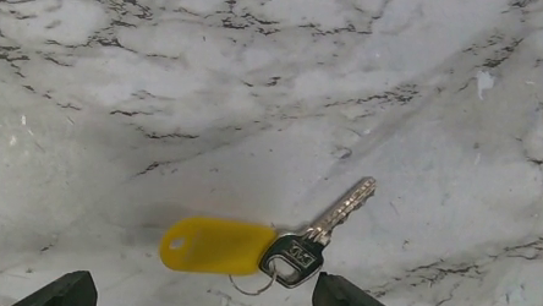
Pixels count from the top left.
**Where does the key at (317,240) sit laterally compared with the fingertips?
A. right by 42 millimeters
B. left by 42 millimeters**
A. right by 42 millimeters

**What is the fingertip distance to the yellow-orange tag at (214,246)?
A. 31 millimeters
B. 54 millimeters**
A. 31 millimeters

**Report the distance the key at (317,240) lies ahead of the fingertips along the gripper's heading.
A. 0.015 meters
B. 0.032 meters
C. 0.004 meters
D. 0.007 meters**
B. 0.032 meters

